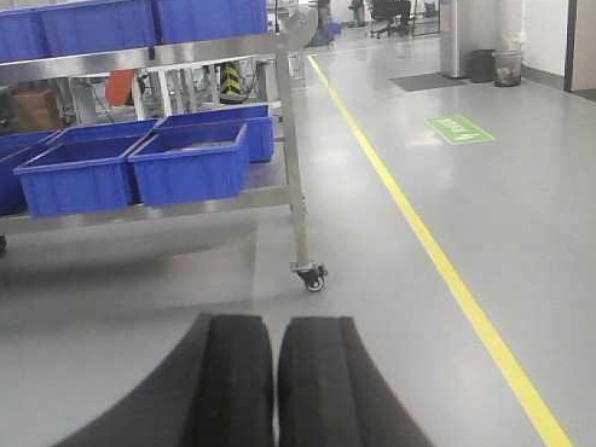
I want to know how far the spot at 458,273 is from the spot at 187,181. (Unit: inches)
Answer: 38.4 inches
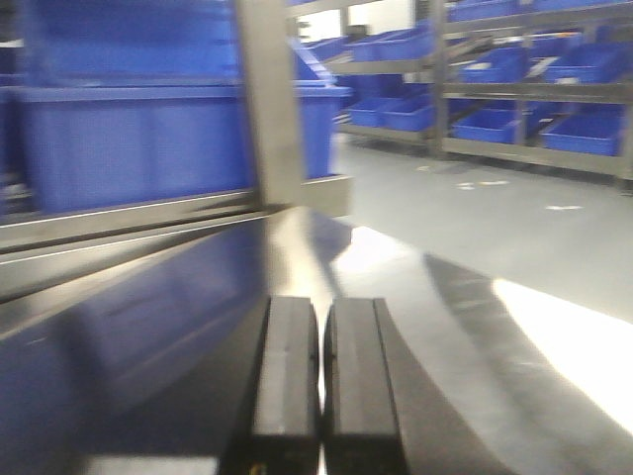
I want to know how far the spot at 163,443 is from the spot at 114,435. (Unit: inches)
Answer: 1.0 inches
